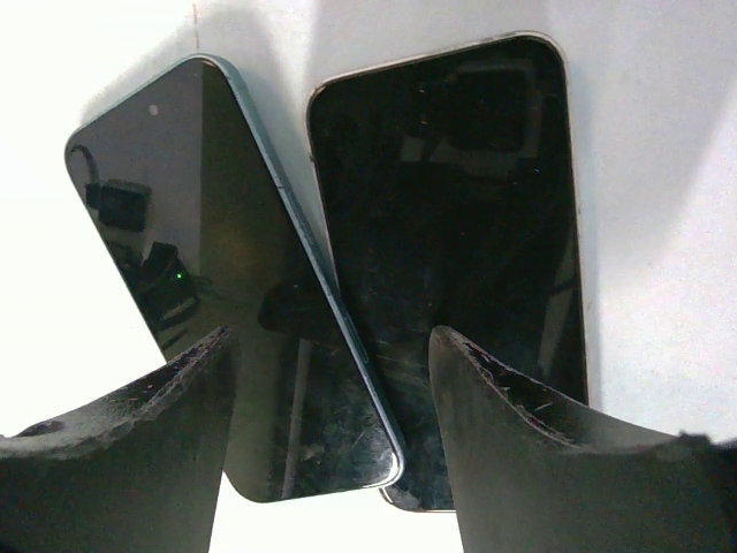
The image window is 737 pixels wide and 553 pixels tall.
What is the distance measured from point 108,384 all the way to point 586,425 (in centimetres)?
17.7

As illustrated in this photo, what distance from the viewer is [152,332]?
0.173m

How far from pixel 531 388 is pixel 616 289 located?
0.070 metres

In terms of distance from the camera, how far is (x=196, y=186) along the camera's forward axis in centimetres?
15.4

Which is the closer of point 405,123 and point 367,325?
point 405,123

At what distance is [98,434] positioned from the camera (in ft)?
0.226

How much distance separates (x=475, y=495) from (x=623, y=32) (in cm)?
12.1

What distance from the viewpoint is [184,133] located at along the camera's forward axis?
0.149m

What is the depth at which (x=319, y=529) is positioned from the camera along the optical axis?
192mm

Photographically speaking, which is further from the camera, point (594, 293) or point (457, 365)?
point (594, 293)

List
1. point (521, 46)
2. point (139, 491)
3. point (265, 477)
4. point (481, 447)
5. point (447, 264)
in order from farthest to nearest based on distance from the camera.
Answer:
point (265, 477), point (447, 264), point (521, 46), point (481, 447), point (139, 491)

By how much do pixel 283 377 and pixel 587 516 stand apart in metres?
0.122

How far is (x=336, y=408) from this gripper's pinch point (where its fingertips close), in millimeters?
32

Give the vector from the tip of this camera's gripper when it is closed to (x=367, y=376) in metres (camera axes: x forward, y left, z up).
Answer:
(0.011, -0.011, -0.014)

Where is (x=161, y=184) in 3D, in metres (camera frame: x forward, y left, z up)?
(0.156, 0.067, 0.030)

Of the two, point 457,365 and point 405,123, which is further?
point 405,123

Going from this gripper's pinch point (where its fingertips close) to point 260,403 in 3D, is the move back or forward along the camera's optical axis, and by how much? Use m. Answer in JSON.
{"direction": "forward", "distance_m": 0.024}

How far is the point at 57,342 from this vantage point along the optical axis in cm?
18.8

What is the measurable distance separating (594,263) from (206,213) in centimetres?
11.9

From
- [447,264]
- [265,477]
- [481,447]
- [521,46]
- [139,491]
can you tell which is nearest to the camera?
[139,491]

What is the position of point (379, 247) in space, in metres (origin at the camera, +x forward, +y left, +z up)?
(0.150, -0.003, 0.009)

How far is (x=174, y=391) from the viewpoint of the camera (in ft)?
0.302

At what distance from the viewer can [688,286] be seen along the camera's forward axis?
14.7 cm

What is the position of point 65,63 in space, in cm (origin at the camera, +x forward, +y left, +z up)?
(15.6, 10.1, 7.1)

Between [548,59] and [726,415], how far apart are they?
119 mm

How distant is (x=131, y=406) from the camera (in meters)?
0.085

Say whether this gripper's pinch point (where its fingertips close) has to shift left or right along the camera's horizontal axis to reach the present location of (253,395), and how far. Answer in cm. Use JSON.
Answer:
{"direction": "left", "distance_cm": 2.9}
